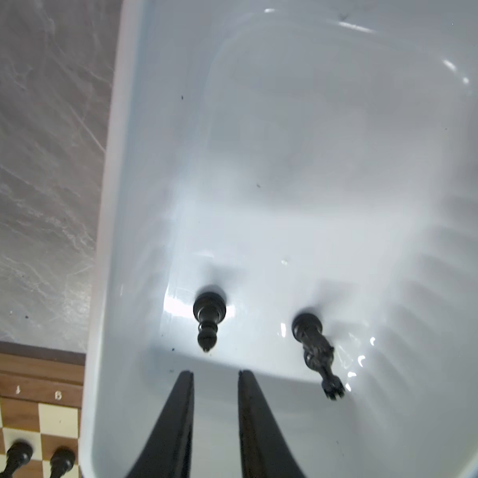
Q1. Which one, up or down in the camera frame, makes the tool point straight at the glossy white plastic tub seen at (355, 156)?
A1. Up.

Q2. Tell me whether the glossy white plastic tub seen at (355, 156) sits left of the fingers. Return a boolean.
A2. False

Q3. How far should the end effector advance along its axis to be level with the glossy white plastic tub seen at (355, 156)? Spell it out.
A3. Seven centimetres.

